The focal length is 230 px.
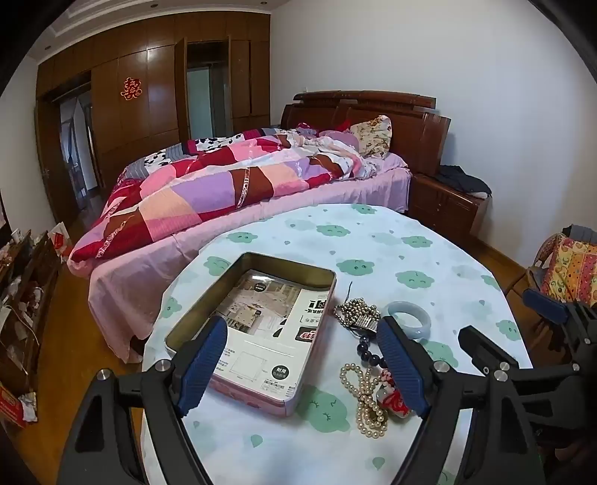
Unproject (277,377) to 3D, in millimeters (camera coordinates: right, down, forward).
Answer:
(-26, 133, 228)

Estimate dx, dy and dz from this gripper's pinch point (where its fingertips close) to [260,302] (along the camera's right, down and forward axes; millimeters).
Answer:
(-58, 30, 196)

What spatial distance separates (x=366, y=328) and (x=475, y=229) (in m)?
1.468

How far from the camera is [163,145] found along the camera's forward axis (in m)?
2.426

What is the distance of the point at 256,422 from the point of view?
0.595 feet

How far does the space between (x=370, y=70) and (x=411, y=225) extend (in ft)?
6.617

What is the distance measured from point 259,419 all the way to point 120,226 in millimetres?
859

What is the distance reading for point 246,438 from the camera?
165mm

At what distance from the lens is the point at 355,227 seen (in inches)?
19.47

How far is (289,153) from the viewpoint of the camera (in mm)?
1232

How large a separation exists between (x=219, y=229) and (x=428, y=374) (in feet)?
2.821

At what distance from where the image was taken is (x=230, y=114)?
104.62 inches

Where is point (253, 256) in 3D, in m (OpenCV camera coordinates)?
(-0.074, -0.001, 0.355)

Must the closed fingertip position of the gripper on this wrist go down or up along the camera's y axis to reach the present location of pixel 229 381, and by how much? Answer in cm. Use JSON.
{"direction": "down", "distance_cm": 7.6}

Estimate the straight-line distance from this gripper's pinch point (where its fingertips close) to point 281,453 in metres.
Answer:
0.151

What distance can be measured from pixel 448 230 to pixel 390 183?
50.4cm

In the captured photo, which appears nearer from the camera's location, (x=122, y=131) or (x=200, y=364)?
(x=200, y=364)

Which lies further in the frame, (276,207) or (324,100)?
(324,100)

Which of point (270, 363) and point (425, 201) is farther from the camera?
point (425, 201)

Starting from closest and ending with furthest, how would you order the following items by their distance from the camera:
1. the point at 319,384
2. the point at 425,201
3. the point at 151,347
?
the point at 319,384, the point at 151,347, the point at 425,201

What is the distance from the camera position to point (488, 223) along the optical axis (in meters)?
1.308

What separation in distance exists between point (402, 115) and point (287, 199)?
1241 millimetres

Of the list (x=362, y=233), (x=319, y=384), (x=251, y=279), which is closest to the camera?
(x=319, y=384)

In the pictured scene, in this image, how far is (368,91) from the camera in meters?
1.598

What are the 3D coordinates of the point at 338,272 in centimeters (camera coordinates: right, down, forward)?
(6.4, 2.5, 38.5)

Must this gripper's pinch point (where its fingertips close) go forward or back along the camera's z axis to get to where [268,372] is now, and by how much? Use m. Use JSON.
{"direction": "forward", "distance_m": 0.102}

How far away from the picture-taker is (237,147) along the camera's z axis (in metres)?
1.173
